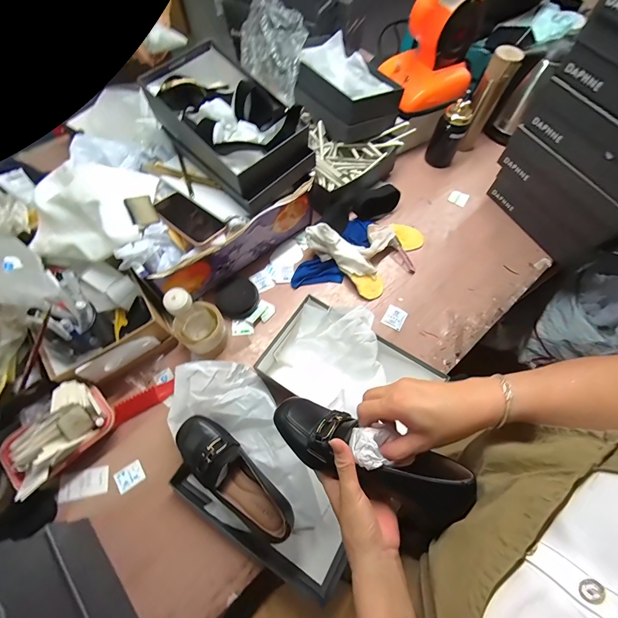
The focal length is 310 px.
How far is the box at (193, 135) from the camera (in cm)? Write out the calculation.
Endpoints: (166, 63), (301, 183)
Real size ≈ 36.9 cm
Size in the image = √((301 − 166)² + (183 − 63)²) = 181 px
Distance = focal length × real size ÷ size in the image = 310 × 36.9 ÷ 181 = 63.2 cm
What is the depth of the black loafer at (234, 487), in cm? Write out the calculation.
Endpoints: (180, 426), (289, 535)
Real size ≈ 24.4 cm
Size in the image = √((289 − 180)² + (535 − 426)²) = 154 px
Distance = focal length × real size ÷ size in the image = 310 × 24.4 ÷ 154 = 49.1 cm
